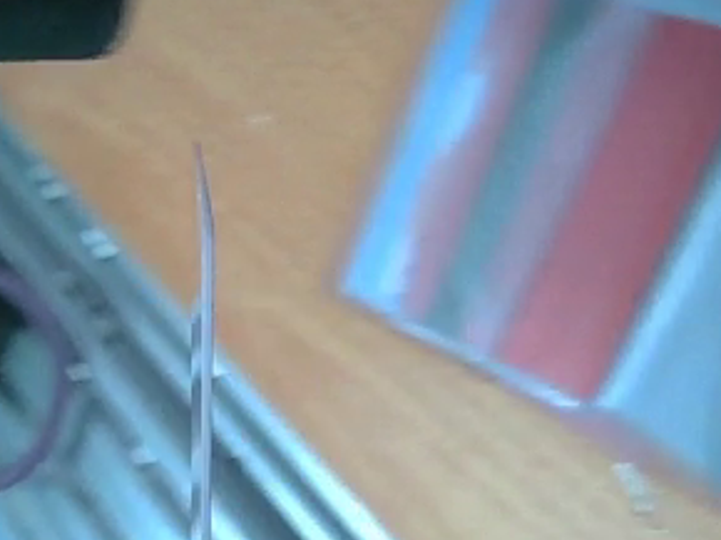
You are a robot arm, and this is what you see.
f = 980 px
From this vantage point, how far off is the surface at (55,247)? A rough figure will do.
=> Close to 359 millimetres.
Estimate the extra distance from the camera to the surface at (162,533) compared with the surface at (578,464). A rough figure will do.
=> About 70 millimetres further away.
Report the depth value at the surface at (105,170). A rough figure will do.
=> Estimated at 345 millimetres.
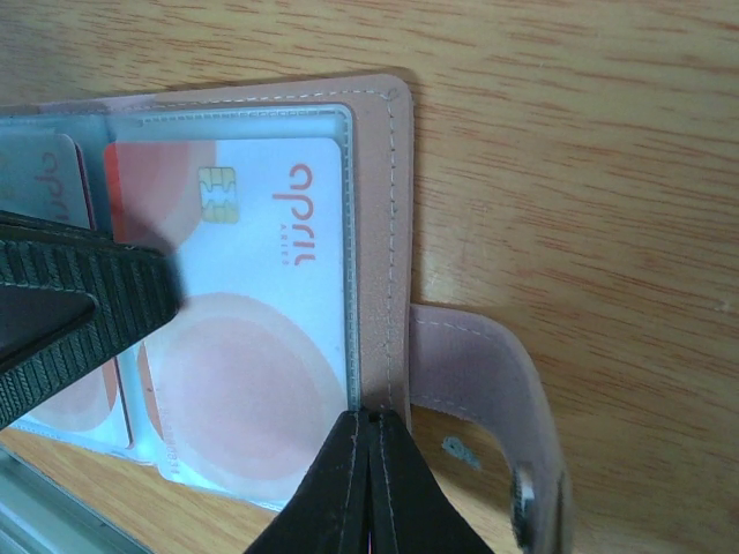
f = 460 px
From this vantage point, how far off is the surface at (173,521)? A rough figure will do.
=> Close to 146 millimetres.
Estimate the extra distance from the camera to the surface at (129,202) compared with the surface at (570,230). A rough figure will do.
=> About 27 millimetres further away.
Report the depth value at the surface at (258,79). A rough figure will do.
=> Estimated at 89 millimetres.
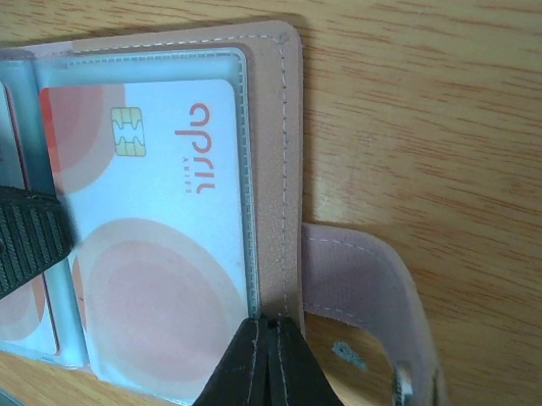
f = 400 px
From this vantage point, how far off is the surface at (1,295)? A rough figure will do.
=> Close to 98 millimetres.
Report the depth value at the surface at (3,348). A rough figure will do.
=> Estimated at 135 millimetres.
